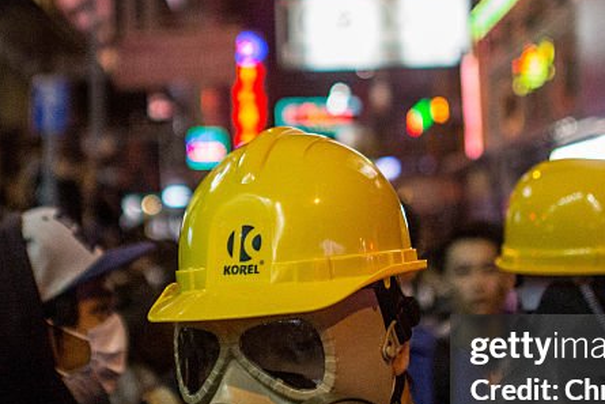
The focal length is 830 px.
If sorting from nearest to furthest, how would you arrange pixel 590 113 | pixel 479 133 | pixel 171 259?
pixel 171 259, pixel 590 113, pixel 479 133

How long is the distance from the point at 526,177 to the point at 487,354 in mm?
906

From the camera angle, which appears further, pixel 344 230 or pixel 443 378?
pixel 443 378

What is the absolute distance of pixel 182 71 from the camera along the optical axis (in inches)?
694

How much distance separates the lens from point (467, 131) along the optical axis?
92.3ft

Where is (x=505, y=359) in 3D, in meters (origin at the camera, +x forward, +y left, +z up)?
(2.88, -0.71, -0.55)

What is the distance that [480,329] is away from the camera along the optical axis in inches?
125

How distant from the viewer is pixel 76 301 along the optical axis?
11.2ft

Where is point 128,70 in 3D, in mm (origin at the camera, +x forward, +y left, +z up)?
(18159, 3797, 2873)

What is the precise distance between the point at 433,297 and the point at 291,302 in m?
6.94

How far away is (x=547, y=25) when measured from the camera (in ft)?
62.6

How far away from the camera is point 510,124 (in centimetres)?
2270

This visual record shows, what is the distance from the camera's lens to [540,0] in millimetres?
20019

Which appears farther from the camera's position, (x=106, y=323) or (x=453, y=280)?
(x=453, y=280)

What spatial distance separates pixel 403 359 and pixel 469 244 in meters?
3.69

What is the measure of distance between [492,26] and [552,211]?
22303mm

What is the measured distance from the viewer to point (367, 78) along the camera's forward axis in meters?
58.1

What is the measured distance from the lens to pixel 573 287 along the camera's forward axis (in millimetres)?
3068

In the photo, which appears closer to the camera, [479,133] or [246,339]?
[246,339]

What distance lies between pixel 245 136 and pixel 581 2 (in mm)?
14459

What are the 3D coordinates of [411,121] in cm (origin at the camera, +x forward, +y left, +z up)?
(4242, -560, 410)

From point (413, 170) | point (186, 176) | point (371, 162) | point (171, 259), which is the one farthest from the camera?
point (413, 170)

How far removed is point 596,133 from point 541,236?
43.8 ft
